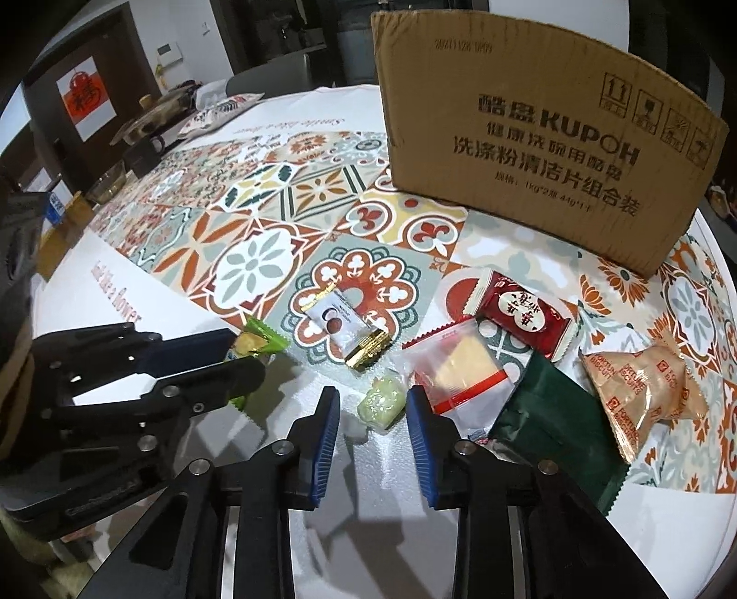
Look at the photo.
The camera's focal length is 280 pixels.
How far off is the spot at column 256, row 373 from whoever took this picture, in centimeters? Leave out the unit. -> 12.5
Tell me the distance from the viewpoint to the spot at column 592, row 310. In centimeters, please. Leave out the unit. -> 14.4
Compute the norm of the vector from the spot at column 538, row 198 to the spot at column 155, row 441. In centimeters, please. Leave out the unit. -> 24.1
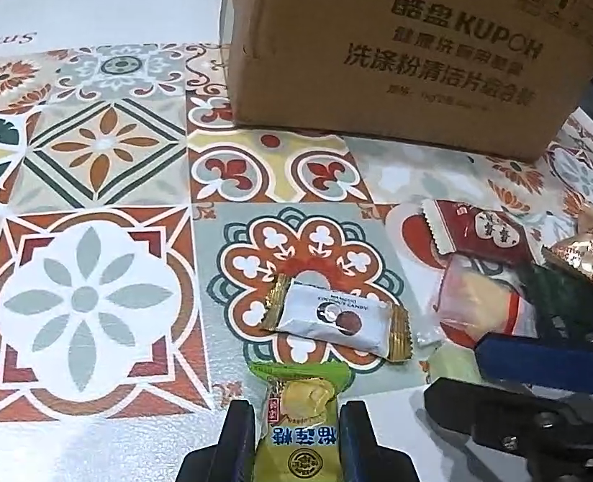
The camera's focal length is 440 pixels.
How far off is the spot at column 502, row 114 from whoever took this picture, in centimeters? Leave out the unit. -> 26.6
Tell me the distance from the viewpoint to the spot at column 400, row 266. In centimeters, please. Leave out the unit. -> 20.2
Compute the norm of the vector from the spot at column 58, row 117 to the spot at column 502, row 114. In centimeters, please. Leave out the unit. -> 28.0
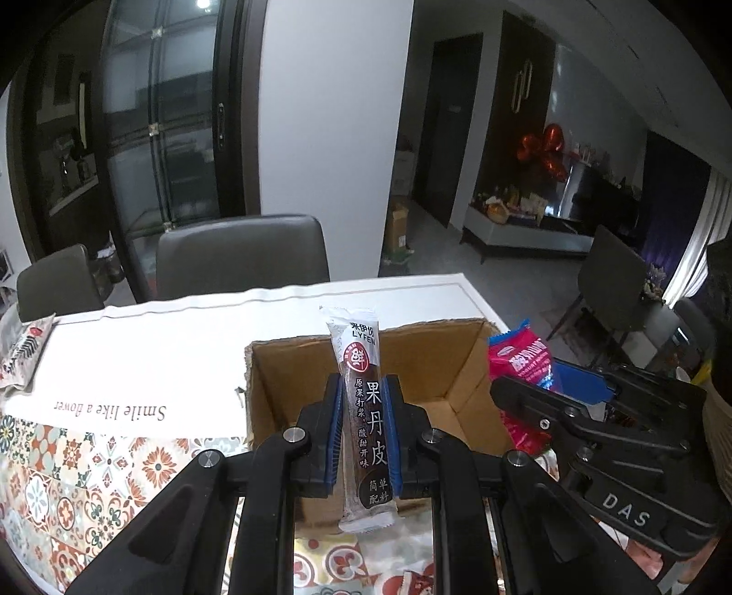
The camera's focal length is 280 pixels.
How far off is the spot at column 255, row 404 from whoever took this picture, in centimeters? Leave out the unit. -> 19.2
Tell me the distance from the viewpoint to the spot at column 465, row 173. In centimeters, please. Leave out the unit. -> 226.8
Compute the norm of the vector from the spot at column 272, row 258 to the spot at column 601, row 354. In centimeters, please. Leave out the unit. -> 187.7
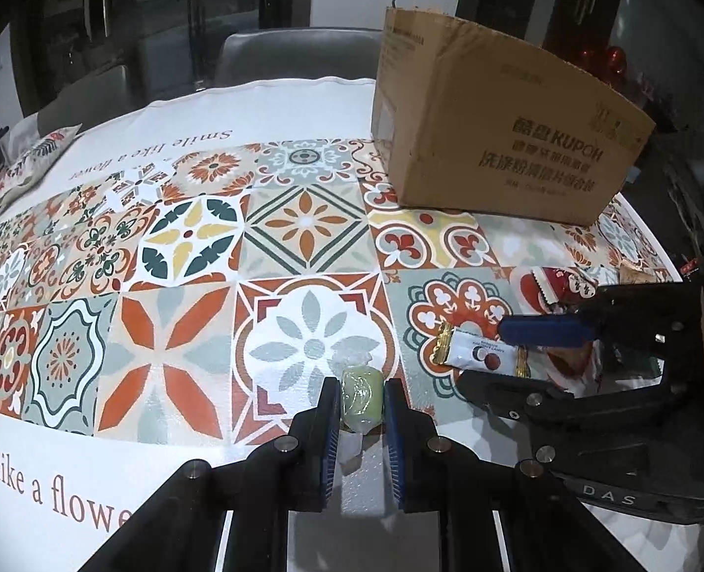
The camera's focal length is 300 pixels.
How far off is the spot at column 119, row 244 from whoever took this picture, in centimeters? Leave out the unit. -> 19.7
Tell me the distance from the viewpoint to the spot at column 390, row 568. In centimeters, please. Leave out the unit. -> 9.1
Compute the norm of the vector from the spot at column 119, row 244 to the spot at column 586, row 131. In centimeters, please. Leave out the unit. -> 38.7
